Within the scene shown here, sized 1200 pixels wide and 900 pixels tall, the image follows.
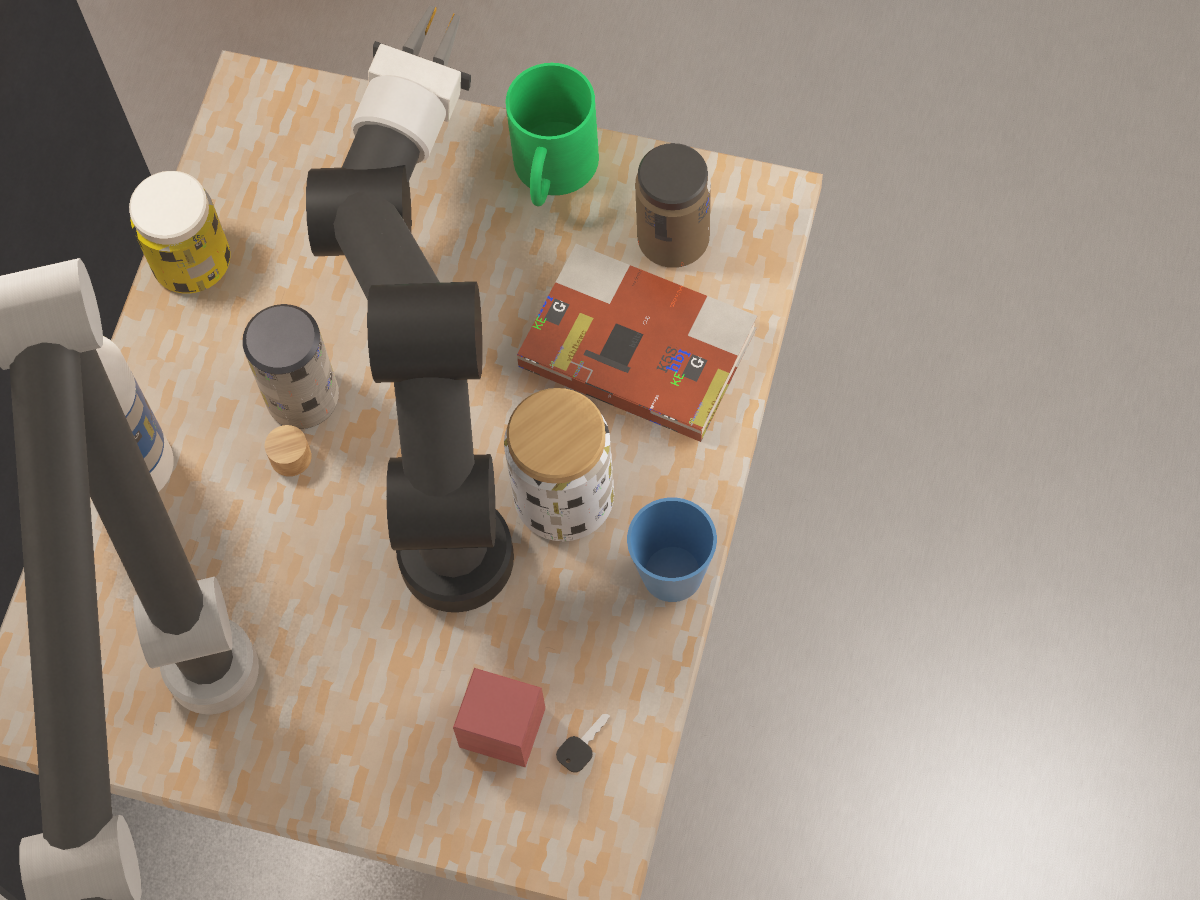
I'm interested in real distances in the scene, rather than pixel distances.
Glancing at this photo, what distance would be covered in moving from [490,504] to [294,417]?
0.258 metres

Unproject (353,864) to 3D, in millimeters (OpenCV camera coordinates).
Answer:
(-304, 511, 2781)

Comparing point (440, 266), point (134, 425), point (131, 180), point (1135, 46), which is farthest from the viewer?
point (1135, 46)

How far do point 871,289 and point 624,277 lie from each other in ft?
3.616

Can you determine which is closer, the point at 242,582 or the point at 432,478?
the point at 432,478

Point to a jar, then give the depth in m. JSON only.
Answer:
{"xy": [560, 464], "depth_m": 1.832}

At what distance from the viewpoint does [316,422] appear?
78.68 inches

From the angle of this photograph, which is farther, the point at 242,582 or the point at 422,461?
the point at 242,582

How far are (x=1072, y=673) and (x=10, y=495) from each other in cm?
133.8

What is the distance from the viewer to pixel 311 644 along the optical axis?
6.318 feet

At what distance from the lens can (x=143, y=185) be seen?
1989 mm

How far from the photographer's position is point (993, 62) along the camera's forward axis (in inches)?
126.37

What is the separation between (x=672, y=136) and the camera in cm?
318.0

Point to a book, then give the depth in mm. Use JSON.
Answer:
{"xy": [637, 342], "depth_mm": 2002}

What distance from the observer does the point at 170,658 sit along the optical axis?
1.787 metres

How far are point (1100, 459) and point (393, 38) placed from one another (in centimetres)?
117.2

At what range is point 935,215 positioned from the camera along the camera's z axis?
122.62 inches

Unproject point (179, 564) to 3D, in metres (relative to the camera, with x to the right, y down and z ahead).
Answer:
(-0.320, 0.087, 1.717)

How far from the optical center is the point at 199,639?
5.838ft
